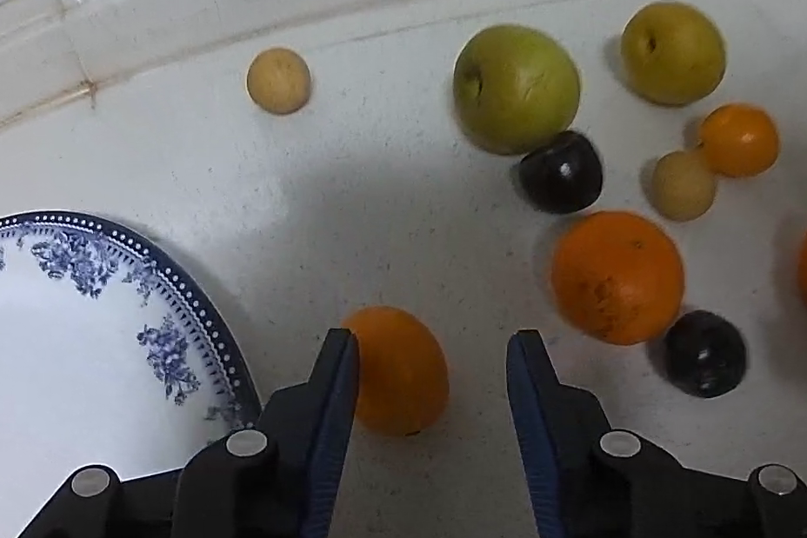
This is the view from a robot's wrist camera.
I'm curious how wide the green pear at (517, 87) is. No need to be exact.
Around 5 cm.

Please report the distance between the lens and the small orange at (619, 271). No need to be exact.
Around 14 cm.

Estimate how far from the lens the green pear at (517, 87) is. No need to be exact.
Around 18 cm.

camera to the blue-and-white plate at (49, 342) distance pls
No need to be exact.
Around 14 cm.

